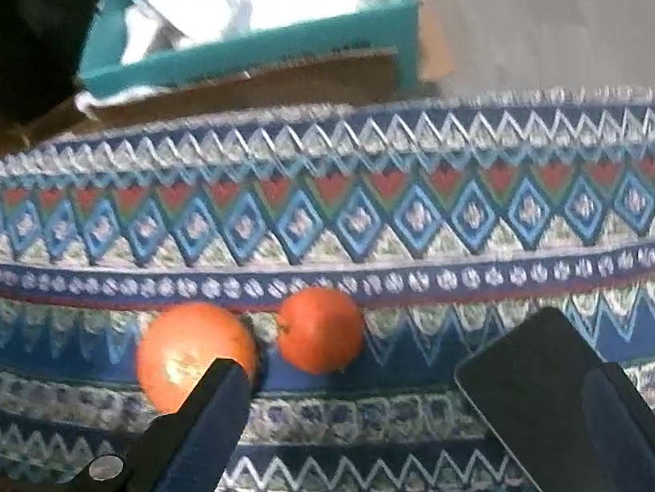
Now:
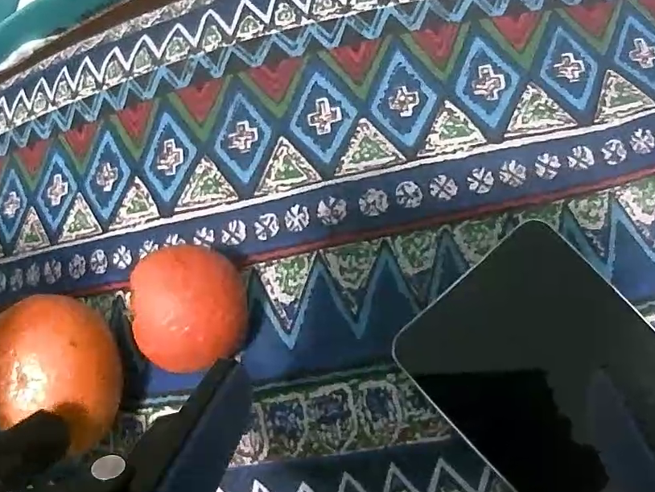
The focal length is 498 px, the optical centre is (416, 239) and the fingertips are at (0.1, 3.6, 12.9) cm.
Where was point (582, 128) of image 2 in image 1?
[587, 248]
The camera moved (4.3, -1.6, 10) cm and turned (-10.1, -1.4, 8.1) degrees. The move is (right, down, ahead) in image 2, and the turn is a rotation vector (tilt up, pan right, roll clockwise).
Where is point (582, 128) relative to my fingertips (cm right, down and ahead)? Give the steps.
In image 1: (587, 248)
Lens distortion: too large to triangulate
Estimated depth ≈ 19.5 cm
Right of the camera ≈ 6.9 cm
Down from the camera ≈ -4.6 cm
Offset = (right, down, depth) - fingertips = (6.9, -4.6, 19.5) - (0.1, 3.6, 12.9) = (6.8, -8.2, 6.6) cm
Would closing now pinch that exact spot? no
